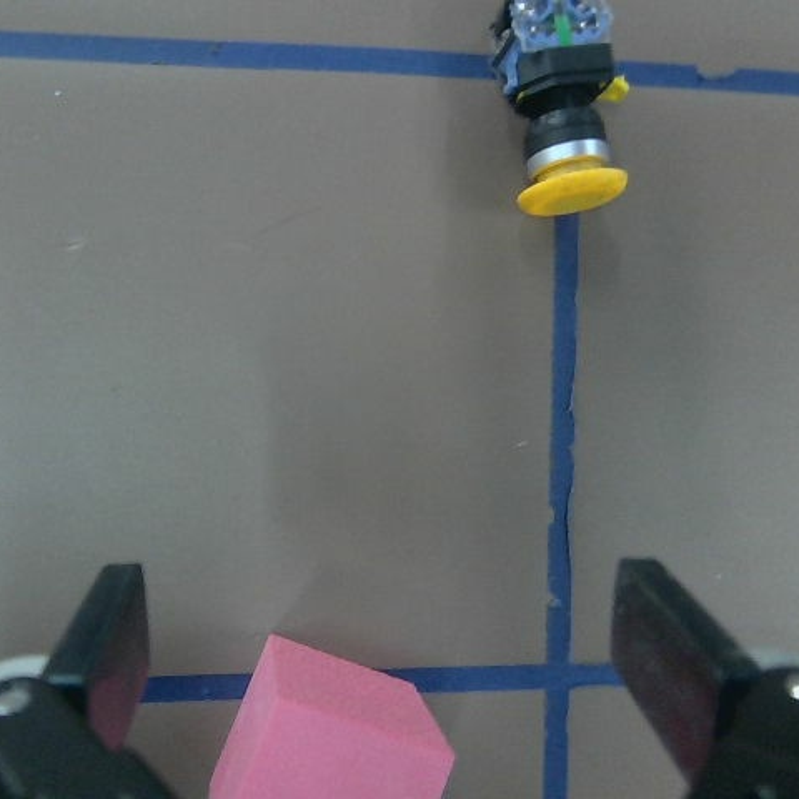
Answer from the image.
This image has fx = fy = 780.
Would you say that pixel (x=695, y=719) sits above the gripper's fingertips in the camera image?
No.
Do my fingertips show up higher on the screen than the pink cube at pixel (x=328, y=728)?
Yes.
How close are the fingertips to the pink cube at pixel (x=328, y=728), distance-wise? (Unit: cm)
I'd put it at 9.5 centimetres.
